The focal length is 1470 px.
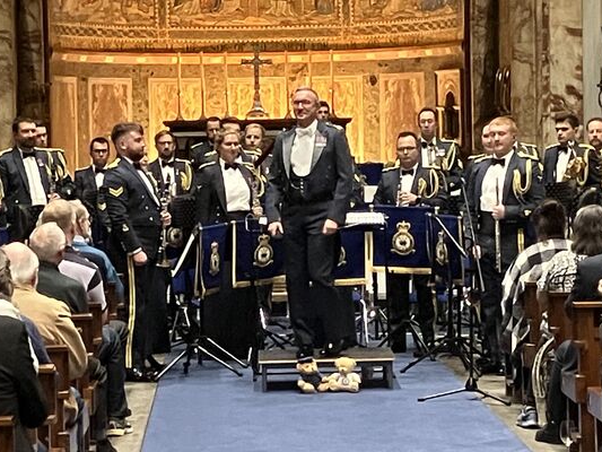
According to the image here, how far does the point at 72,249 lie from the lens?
8852mm

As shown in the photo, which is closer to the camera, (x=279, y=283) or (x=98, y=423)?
(x=98, y=423)

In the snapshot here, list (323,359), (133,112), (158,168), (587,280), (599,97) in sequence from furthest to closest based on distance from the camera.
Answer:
(133,112) → (599,97) → (158,168) → (323,359) → (587,280)

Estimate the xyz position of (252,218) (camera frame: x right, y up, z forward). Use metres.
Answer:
(-0.39, 0.06, 11.76)

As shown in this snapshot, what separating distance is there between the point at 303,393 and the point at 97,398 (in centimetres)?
248

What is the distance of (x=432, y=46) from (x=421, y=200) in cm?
752

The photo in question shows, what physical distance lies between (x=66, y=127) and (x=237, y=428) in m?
10.6

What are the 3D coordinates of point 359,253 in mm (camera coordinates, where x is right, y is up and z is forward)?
(462, -218, 11544)

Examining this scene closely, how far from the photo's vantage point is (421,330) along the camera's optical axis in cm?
1263

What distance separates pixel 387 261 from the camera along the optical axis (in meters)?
12.2

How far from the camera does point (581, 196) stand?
1170 centimetres

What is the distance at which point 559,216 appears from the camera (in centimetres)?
912

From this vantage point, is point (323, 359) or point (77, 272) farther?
point (323, 359)

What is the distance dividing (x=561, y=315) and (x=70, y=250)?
291 centimetres

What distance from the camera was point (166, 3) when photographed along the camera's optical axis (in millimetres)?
20699

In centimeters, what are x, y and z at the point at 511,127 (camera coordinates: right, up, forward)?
(160, 75, 1119)

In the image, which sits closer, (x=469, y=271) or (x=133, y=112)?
(x=469, y=271)

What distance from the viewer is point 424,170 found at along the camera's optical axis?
12643 millimetres

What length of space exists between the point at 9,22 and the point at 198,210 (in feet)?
17.7

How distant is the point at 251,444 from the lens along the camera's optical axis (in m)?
8.66

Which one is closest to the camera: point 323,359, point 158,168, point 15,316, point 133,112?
point 15,316

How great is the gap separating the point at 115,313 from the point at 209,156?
3.08 meters

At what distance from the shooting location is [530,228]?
36.6 feet
